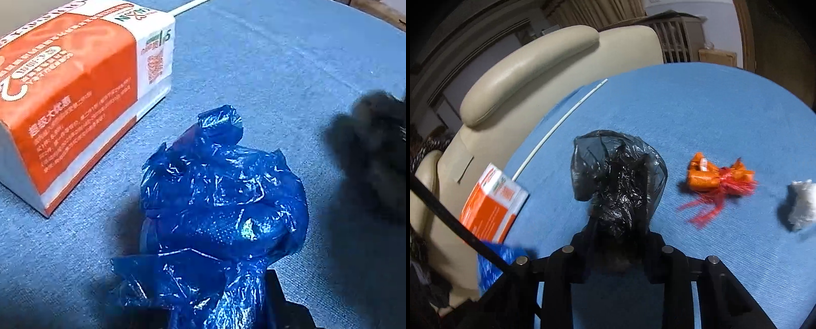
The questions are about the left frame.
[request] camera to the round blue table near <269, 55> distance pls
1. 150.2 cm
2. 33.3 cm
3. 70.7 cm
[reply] 2. 33.3 cm
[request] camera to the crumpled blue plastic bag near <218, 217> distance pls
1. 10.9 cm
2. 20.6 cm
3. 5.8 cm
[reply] 1. 10.9 cm
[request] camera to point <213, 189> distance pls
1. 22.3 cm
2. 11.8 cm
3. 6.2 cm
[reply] 2. 11.8 cm
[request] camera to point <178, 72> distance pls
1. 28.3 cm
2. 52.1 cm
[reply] 1. 28.3 cm
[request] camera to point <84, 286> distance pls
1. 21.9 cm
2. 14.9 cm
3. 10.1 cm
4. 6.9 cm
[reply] 2. 14.9 cm
